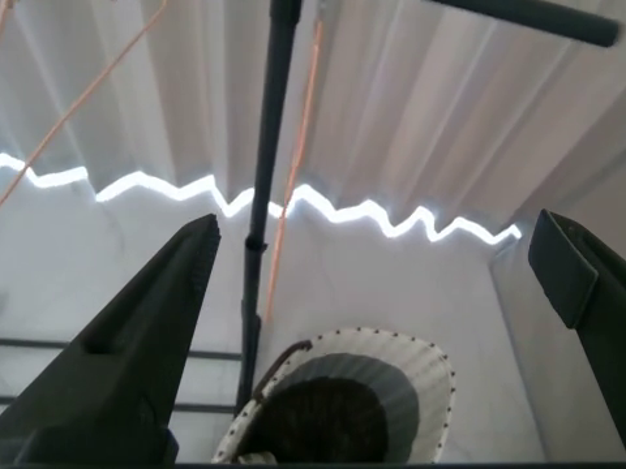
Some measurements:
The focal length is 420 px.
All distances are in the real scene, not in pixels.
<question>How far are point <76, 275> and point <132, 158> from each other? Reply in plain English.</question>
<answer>0.38 metres</answer>
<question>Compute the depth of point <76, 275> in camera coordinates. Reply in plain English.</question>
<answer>Depth: 1.27 metres.</answer>
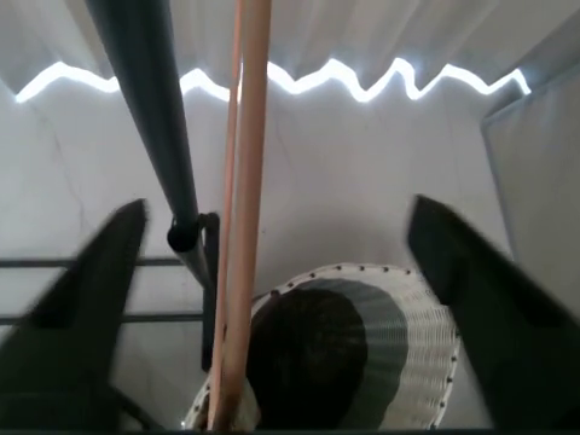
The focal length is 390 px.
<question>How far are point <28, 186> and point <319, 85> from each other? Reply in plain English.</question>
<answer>0.87 metres</answer>
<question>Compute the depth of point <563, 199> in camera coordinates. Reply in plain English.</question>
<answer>Depth: 1.06 metres.</answer>
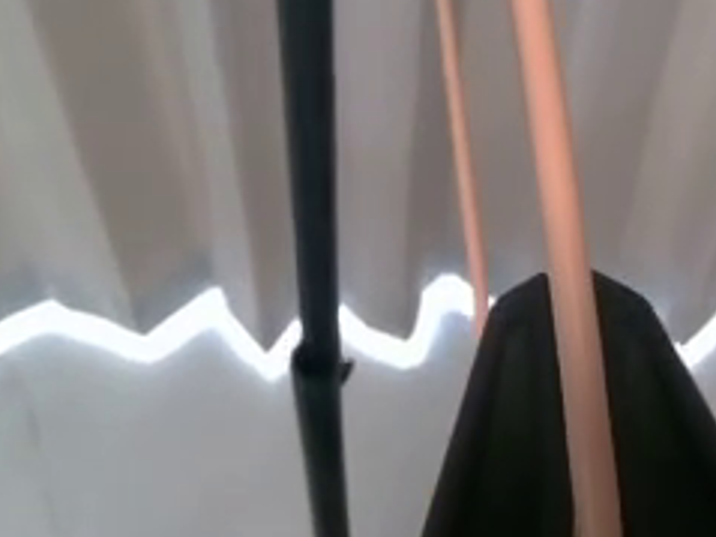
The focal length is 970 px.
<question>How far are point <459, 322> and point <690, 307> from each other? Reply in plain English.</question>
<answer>0.34 metres</answer>
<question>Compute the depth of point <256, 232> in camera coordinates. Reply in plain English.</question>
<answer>Depth: 1.27 metres.</answer>
